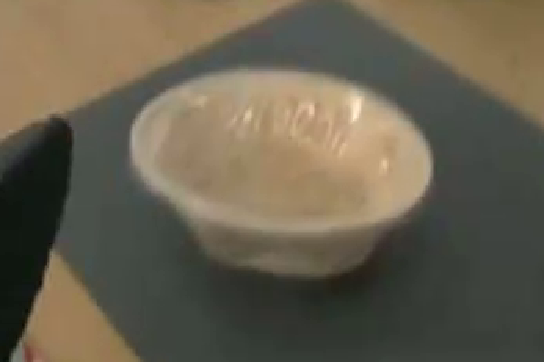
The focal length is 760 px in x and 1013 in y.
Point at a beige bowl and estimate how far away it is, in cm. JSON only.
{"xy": [289, 171], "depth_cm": 57.9}
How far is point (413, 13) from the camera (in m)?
0.841
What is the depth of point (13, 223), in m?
0.097
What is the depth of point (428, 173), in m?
0.519
